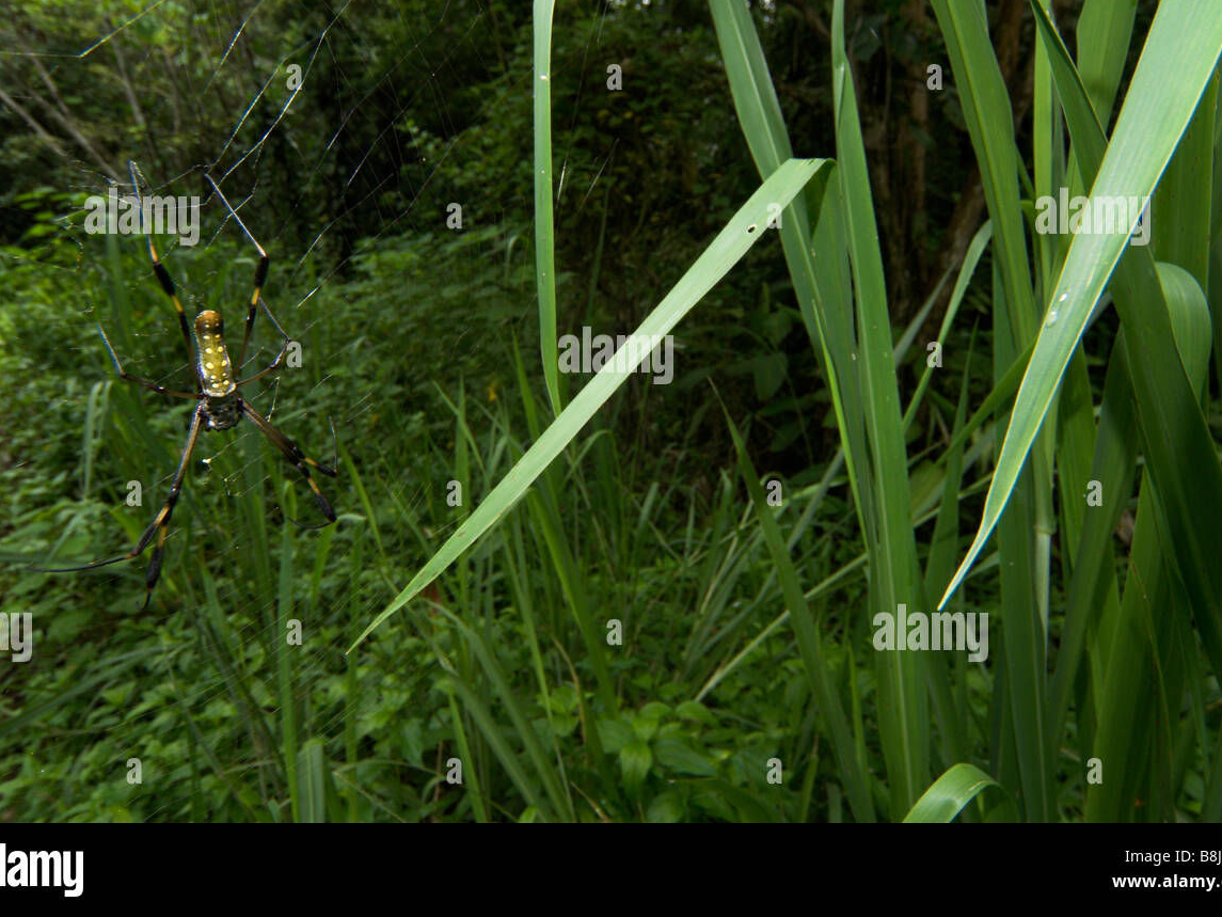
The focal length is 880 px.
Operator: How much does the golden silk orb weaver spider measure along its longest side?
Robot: approx. 10.5 cm
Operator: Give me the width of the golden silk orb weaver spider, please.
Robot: approx. 5.1 cm
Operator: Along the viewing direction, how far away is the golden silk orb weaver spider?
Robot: approx. 21.2 cm
